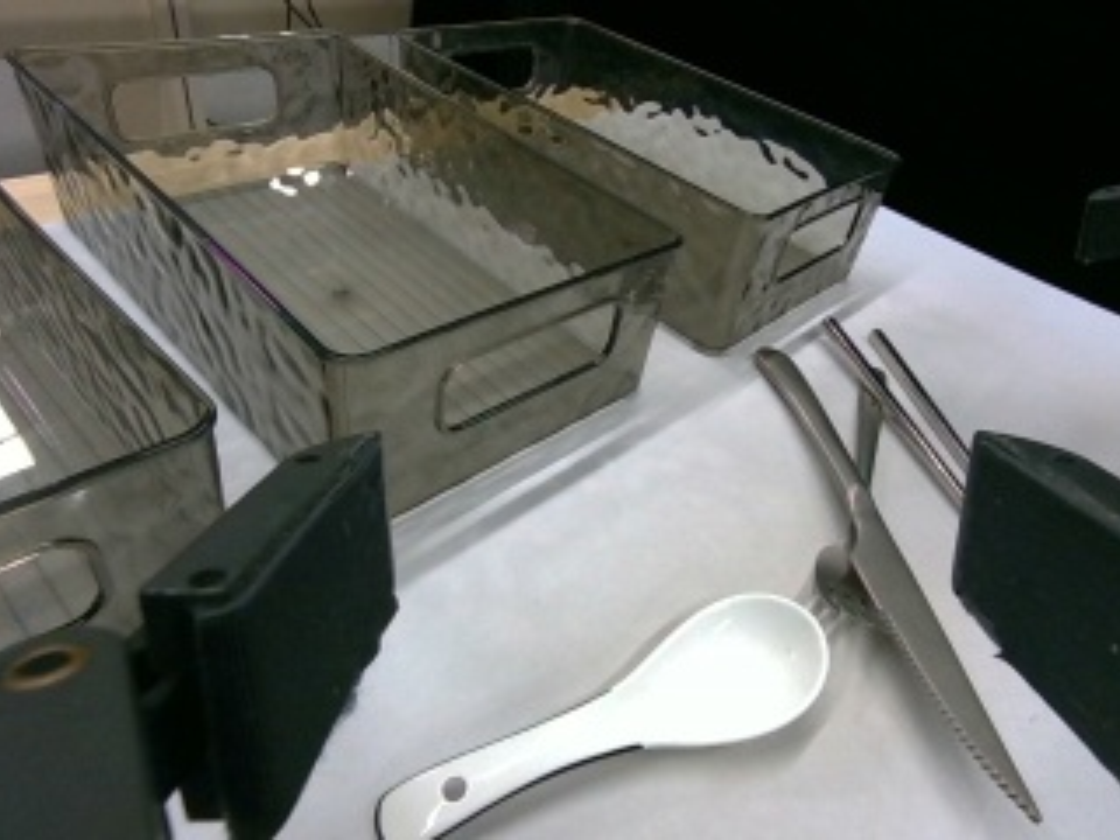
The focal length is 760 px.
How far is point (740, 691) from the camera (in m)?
0.233
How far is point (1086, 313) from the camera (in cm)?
49.3
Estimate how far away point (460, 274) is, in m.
0.388
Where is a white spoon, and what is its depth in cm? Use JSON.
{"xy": [733, 673], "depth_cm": 23.6}
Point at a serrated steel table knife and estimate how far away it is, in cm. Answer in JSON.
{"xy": [876, 558], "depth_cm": 27.3}
